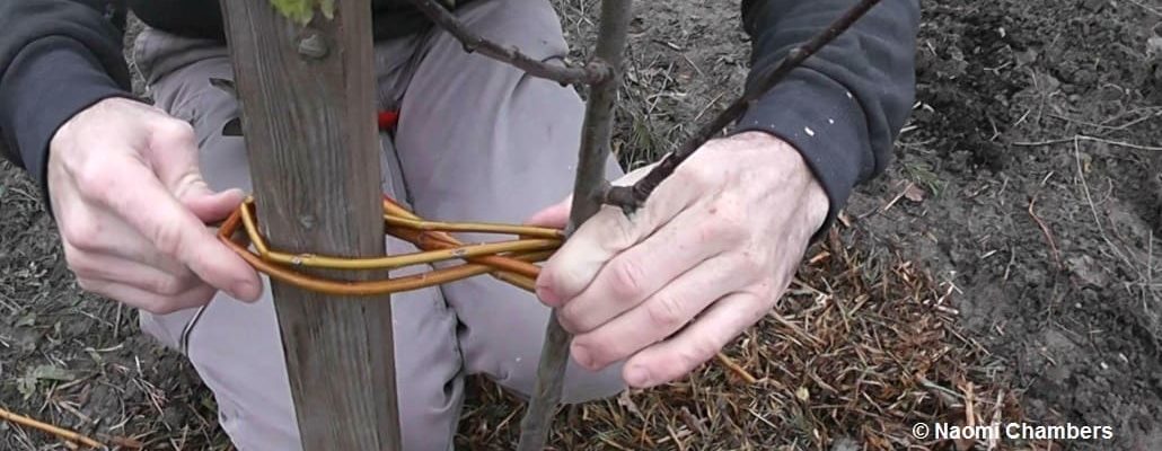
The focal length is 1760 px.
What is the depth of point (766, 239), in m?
0.805
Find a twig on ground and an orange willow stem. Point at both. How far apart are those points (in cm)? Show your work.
Twig on ground: at (1094, 208), depth ≈ 137.9 cm
Orange willow stem: at (423, 238), depth ≈ 77.3 cm
Gap across the image ≈ 47.3 cm
Depth gap = 137.9 − 77.3 = 60.6 cm
Total distance = √(gap across the image² + depth gap²) = √(47.3² + 60.6²) = 76.9 cm
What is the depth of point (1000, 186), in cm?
139.4
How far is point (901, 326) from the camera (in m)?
1.291
